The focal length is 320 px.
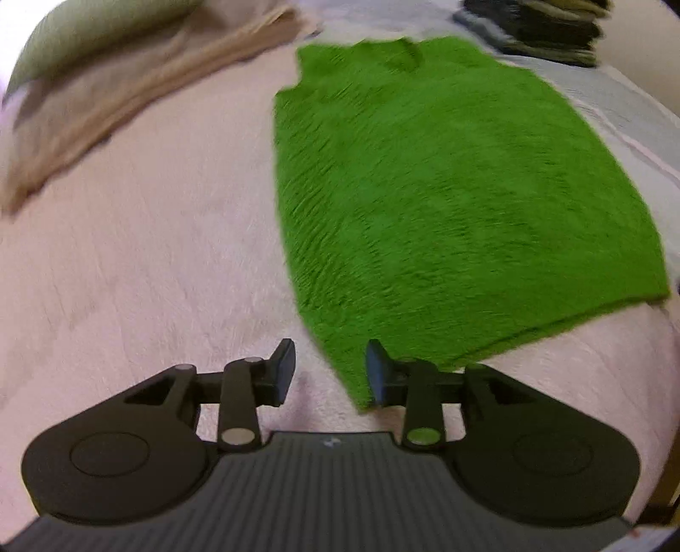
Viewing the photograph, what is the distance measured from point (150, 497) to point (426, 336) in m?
0.203

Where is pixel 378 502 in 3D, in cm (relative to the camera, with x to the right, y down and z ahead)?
(0.7, 3.9, 4.5)

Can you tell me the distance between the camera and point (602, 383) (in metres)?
0.184

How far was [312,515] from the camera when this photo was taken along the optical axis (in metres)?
0.043

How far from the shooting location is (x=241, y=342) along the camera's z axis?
23.0 cm

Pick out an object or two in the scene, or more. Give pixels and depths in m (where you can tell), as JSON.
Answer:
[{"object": "pale pink bed cover", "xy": [140, 271]}, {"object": "fuzzy green garment", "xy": [446, 182]}, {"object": "beige cloth", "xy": [127, 88], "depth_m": 0.411}, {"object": "pale green pillow", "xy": [93, 30]}]

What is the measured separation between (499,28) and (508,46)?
0.060 meters

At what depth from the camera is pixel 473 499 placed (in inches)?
1.70

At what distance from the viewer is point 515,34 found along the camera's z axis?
1.558ft

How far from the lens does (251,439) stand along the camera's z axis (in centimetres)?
6.2

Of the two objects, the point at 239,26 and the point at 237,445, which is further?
the point at 239,26

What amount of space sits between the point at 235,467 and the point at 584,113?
65.9 cm

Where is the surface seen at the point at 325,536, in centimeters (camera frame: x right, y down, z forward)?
(-0.2, 4.1, 3.8)

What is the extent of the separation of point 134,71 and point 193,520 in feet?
2.199

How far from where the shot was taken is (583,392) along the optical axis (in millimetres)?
185

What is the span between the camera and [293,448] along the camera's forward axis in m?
0.061
